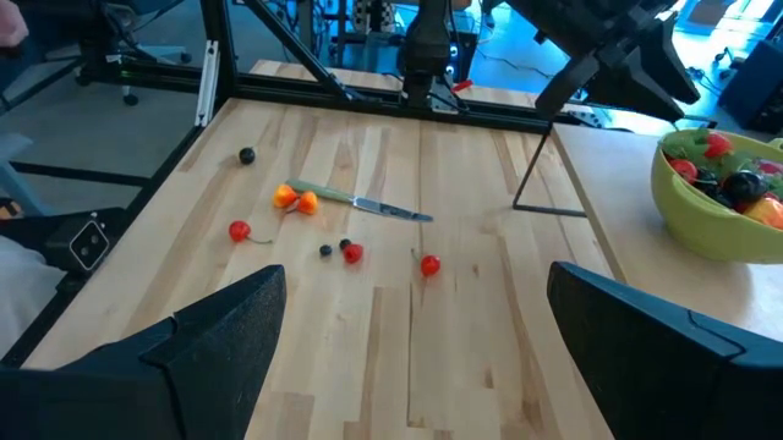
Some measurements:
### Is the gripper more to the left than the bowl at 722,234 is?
Yes

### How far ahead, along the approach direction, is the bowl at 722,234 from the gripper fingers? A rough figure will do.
18cm

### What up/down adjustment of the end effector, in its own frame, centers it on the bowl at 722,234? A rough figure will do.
6cm down

